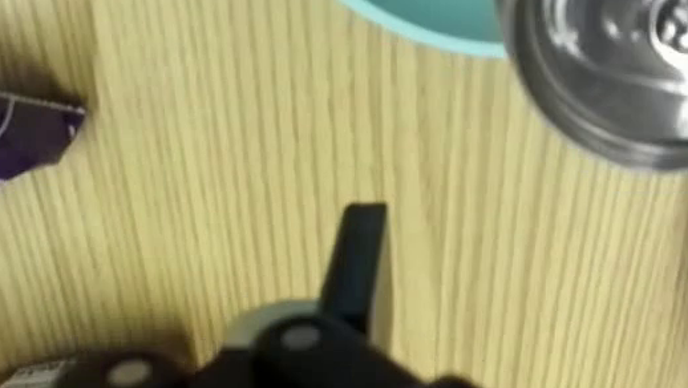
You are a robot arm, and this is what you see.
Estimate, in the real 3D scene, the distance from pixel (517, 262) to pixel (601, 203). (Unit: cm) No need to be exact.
Just about 3 centimetres.
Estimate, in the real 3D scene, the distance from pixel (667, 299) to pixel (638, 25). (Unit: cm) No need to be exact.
Just about 20 centimetres.
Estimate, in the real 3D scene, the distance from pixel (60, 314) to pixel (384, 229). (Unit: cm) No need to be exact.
Just about 21 centimetres.
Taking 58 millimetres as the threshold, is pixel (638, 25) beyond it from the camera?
yes
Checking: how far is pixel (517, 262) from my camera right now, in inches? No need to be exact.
About 12 inches from the camera.
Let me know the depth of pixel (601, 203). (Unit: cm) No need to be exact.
29 centimetres or so.
